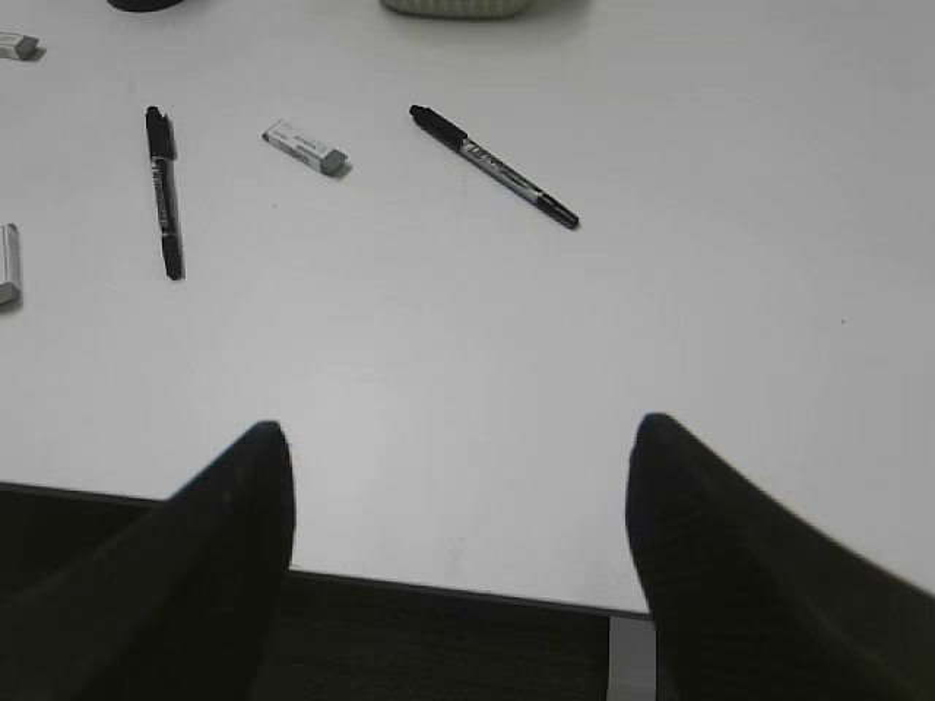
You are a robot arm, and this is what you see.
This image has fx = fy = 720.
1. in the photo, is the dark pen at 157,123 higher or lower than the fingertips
Higher.
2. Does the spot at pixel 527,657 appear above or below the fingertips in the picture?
Below.
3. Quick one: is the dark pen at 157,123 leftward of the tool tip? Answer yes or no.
Yes.
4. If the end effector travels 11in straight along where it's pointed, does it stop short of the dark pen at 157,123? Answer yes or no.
Yes.
